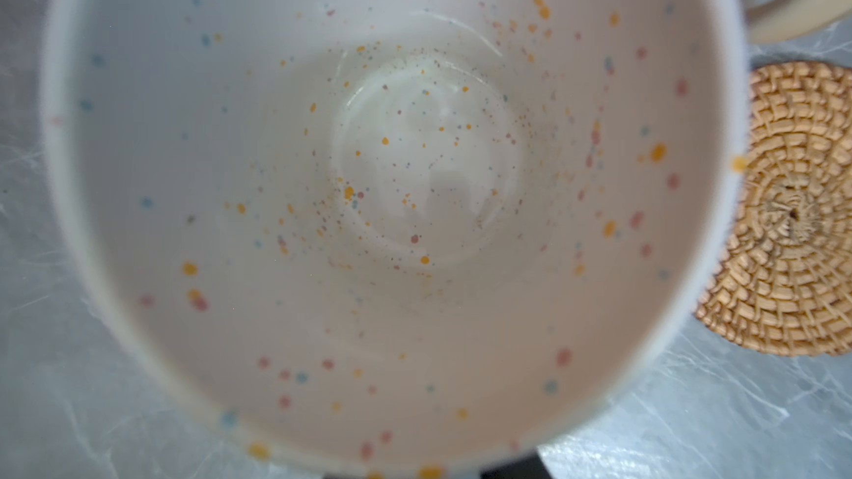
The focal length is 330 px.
If we only count the gripper's forward direction, how far is the rattan coaster near (818,221) from the fingertips?
4.7 cm
If we only count the gripper's forward direction, how far is the speckled mug near (384,185) from the fingertips?
5.0 cm
Operator check: the rattan coaster near (818,221) left or right of TCP?
right
left/right distance from the fingertips to the speckled mug near (384,185)
left by 2.0 cm
Vertically, in the gripper's view, how far is the rattan coaster near (818,221) from the jaws' center line?
up by 2.2 cm
Find how much the speckled mug near (384,185) is above or below the end effector axis, per the wrist camera.
up by 3.5 cm
